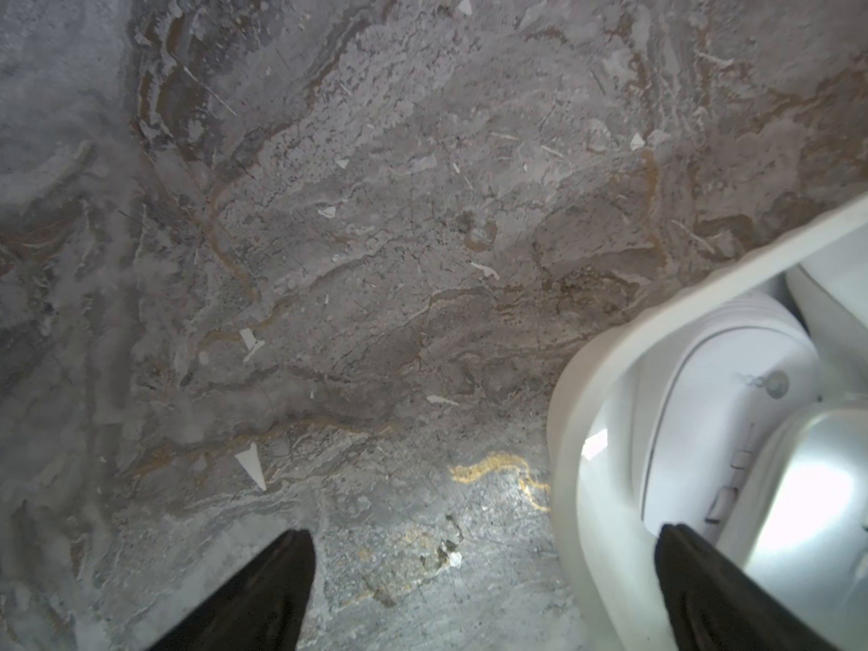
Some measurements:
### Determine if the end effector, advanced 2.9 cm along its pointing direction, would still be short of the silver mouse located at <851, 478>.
No

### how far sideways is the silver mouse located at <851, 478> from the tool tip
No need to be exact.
4 in to the right or so.

